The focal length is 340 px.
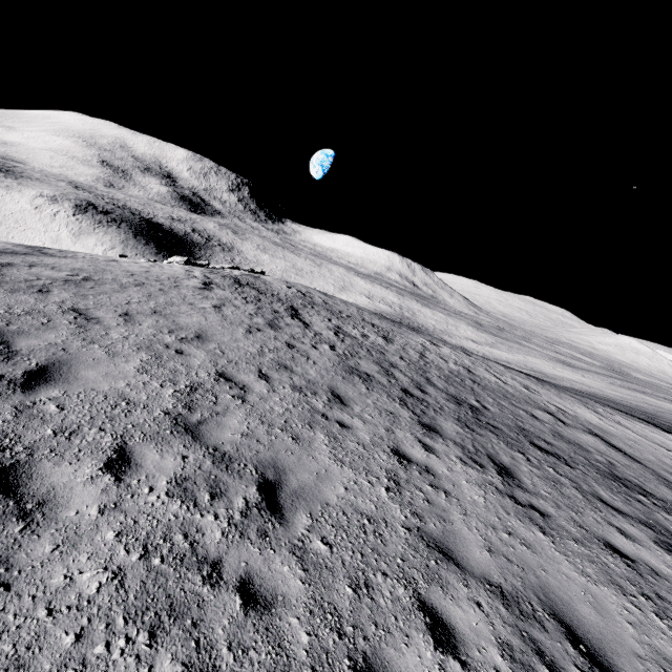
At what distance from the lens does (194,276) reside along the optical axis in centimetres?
1708

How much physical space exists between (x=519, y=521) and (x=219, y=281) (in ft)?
54.3

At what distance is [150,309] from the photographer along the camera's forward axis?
32.9 ft

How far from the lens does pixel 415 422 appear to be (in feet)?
28.2

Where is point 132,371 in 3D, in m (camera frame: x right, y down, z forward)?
(-3.83, 0.66, 6.34)

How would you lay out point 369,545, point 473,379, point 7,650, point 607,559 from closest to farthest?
1. point 7,650
2. point 369,545
3. point 607,559
4. point 473,379

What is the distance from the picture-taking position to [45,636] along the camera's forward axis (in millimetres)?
2441

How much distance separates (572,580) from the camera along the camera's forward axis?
194 inches

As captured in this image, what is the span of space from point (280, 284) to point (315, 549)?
23.1 m

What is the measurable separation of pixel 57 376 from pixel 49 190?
3922 inches

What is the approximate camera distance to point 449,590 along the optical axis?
4.02m

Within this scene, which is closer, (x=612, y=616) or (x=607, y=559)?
(x=612, y=616)

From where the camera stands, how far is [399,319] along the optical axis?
7819 centimetres

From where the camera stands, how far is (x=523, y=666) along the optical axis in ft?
11.3

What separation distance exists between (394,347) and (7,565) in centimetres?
1543

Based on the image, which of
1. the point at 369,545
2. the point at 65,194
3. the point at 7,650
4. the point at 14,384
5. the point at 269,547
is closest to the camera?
the point at 7,650

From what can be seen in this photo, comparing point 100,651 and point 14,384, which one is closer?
point 100,651

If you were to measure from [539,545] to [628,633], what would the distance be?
130 centimetres

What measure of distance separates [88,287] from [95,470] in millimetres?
8198

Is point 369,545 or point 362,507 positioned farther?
point 362,507

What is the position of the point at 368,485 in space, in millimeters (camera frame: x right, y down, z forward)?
(518, 2421, 5438)

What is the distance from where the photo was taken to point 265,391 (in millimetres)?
7418

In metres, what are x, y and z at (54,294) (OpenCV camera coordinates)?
(-7.20, -1.06, 8.59)
